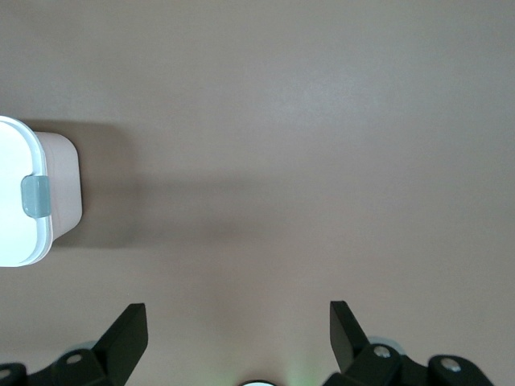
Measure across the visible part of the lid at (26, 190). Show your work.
Physical size ≈ 22.3 cm
Endpoints: (26, 125), (26, 264)
Size in the image = 264 − 125 = 139 px
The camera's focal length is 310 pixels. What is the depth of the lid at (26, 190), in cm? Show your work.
Distance = focal length × physical size ÷ size in the image = 310 × 22.3 ÷ 139 = 49.7 cm
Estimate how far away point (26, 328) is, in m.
0.70
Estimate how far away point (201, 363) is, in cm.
70.1
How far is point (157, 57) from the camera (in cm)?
57.7
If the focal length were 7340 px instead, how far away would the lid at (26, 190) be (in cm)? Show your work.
Distance = focal length × physical size ÷ size in the image = 7340 × 22.3 ÷ 139 = 1177.6 cm
